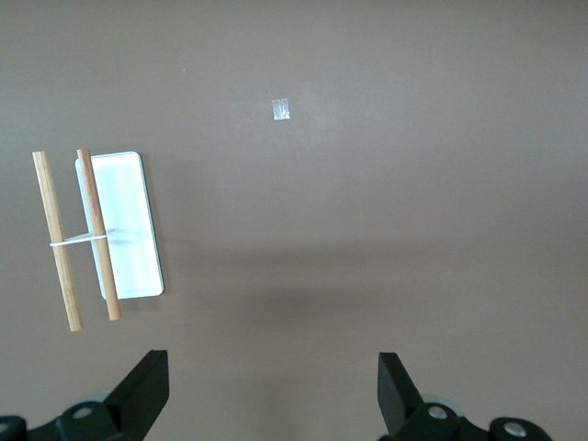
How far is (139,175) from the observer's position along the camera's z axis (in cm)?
57.1

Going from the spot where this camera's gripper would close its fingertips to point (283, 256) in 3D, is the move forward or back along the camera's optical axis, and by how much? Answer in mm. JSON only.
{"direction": "forward", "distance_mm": 423}

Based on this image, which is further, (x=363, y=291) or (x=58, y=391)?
(x=58, y=391)

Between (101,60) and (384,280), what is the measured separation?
1.873 ft

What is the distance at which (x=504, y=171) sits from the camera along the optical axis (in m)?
0.55

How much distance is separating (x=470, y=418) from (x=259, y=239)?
483 millimetres

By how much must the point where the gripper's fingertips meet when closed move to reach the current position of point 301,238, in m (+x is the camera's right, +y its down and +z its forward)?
(0.018, -0.040, 0.417)

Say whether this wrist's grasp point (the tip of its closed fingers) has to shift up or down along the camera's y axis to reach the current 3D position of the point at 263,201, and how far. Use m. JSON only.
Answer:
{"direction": "up", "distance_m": 0.099}

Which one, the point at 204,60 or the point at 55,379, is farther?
the point at 55,379

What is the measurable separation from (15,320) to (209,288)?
358 millimetres

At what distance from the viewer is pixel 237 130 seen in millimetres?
560

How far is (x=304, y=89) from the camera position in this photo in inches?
21.49

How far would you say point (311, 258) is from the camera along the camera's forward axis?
0.59 m

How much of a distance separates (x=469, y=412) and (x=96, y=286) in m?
0.68

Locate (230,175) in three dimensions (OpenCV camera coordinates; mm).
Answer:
(-107, -78, 571)

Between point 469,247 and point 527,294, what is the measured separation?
0.13 m

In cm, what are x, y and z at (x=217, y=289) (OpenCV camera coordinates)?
(-13.4, 11.0, 60.1)

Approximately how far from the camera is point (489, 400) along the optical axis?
1.999ft

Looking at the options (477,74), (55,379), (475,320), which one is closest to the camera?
(477,74)

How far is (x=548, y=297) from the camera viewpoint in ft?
1.90

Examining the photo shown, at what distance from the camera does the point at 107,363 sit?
24.86 inches

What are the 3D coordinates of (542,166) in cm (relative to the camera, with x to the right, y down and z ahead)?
(38.1, -9.0, 54.7)

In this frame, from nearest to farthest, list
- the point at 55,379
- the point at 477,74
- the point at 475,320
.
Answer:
the point at 477,74 < the point at 475,320 < the point at 55,379

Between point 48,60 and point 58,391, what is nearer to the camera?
point 48,60

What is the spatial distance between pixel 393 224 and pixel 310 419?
0.38 metres

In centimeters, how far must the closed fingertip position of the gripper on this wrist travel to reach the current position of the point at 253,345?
47.7

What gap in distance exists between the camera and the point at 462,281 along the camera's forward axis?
580 millimetres
